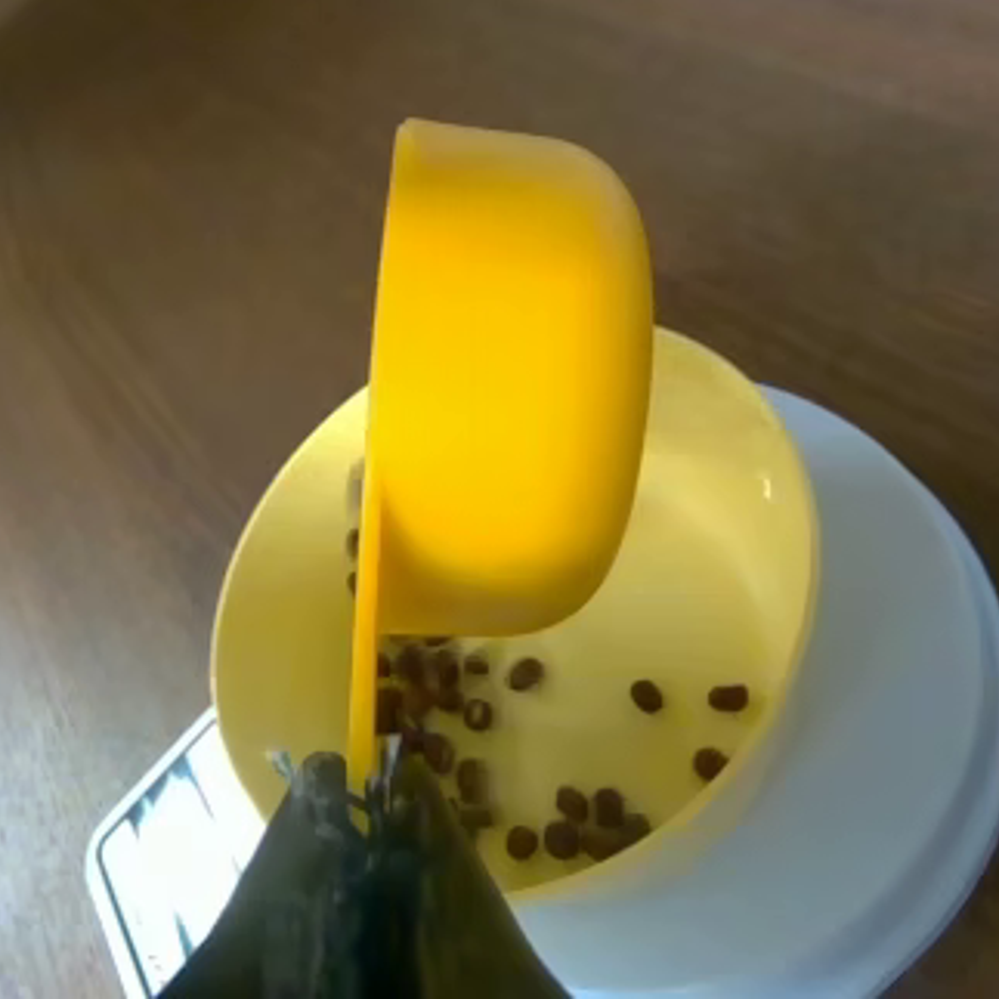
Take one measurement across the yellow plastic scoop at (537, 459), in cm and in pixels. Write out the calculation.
Actual size ≈ 3.0 cm
Edge pixels: (365, 448), (636, 466)
Apparent size = √((636 - 365)² + (466 - 448)²) = 272 px
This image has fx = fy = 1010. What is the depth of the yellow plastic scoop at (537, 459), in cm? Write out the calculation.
Distance from the camera = focal length × actual size / apparent size = 1010 × 3.0 / 272 = 11.1 cm
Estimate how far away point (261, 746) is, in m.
0.20
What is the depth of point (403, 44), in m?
0.49
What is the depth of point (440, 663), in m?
0.23
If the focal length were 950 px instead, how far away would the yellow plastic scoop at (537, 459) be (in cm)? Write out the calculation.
Distance from the camera = focal length × actual size / apparent size = 950 × 3.0 / 272 = 10.5 cm
